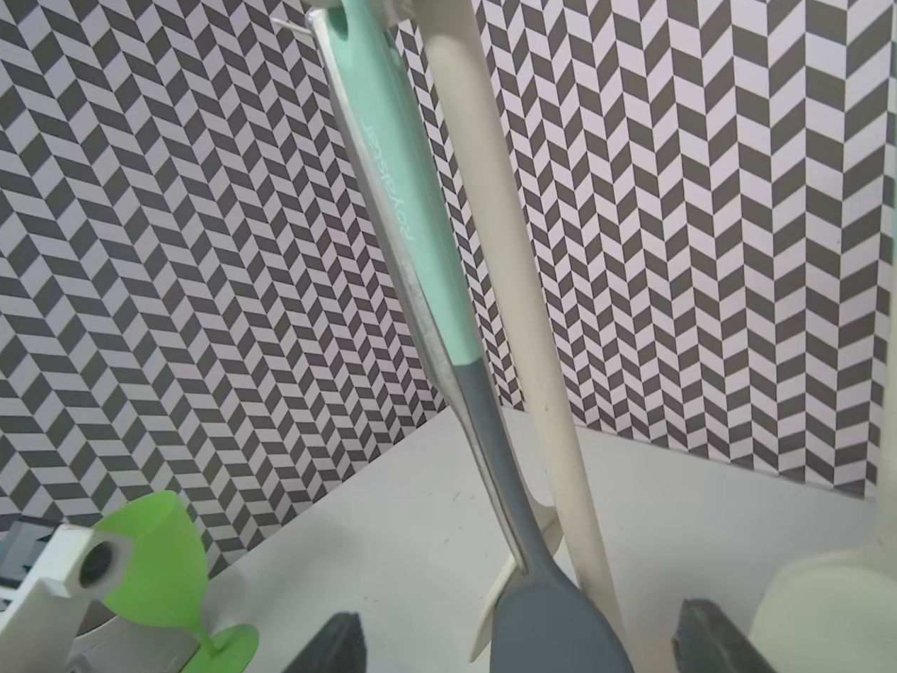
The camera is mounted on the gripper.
Am I to the right of the cream spoon at 880,649, meaning I should slide left? Answer in JSON.
Answer:
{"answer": false}
Am I to the right of the grey spatula blade at 561,662, meaning I should slide left? Answer in JSON.
Answer:
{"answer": false}
gripper pushed 12 cm where it points... still short of the grey spatula blade at 561,662? Answer in JSON.
Answer:
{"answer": false}
10 cm forward along the gripper axis — would that still leave it short of the cream spoon at 880,649? Answer in JSON.
Answer:
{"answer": false}
